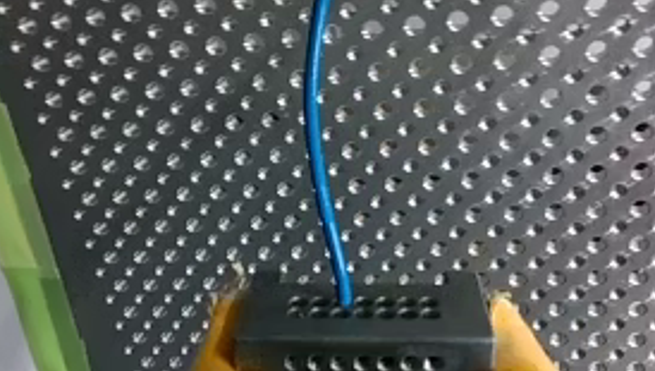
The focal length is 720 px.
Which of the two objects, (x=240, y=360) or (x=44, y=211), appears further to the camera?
(x=44, y=211)

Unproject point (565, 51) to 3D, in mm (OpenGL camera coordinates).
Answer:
(108, 61, -327)

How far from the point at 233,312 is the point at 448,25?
0.784ft

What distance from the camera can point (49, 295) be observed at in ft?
1.530

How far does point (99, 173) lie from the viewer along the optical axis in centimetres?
41.5

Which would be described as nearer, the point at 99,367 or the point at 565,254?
the point at 565,254

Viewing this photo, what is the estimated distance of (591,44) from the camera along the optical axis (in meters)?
0.326

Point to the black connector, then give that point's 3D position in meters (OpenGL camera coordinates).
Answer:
[364,331], at (0.006, -0.023, -0.114)

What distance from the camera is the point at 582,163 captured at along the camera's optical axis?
13.72 inches

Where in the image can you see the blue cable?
[314,96]

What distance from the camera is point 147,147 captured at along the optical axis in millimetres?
400

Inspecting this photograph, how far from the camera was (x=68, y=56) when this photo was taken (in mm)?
387

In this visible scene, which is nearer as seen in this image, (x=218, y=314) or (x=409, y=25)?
(x=218, y=314)

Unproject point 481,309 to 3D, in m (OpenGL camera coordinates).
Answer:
(0.026, -0.021, -0.119)

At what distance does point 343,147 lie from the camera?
373 millimetres

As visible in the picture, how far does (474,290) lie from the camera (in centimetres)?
12.4

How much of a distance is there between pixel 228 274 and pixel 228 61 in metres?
0.130

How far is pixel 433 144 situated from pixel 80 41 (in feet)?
0.623

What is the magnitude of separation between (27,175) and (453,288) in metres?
0.361
